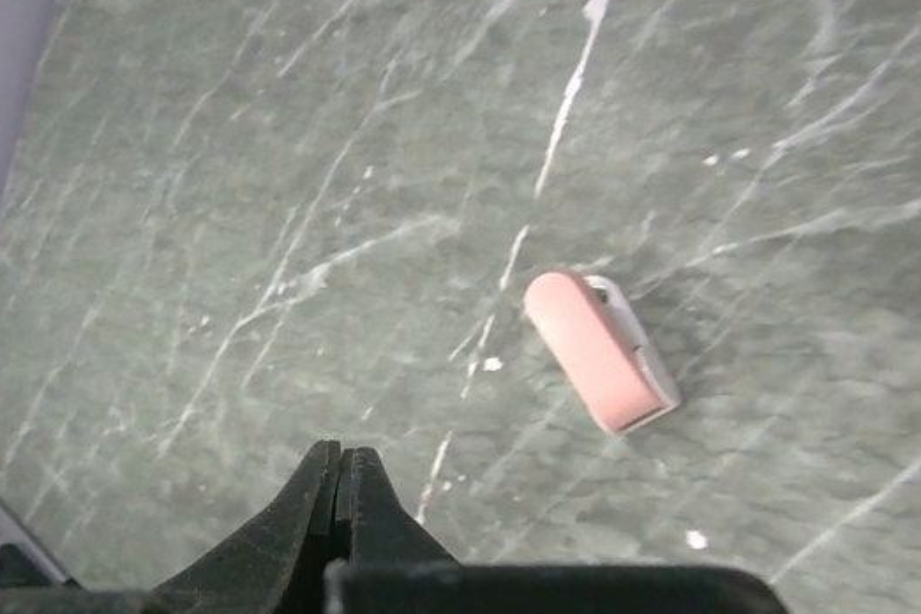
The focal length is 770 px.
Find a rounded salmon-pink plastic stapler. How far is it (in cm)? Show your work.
Pixel: (577, 306)
Edge pixels: (554, 273), (650, 421)
Apparent size = sqrt((650 - 554)^2 + (421 - 273)^2) = 176 px
True size: about 6.5 cm
Depth = focal length * true size / apparent size = 770 * 6.5 / 176 = 28.4 cm
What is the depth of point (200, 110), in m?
0.50
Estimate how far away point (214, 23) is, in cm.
49.6
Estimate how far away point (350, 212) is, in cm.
40.9
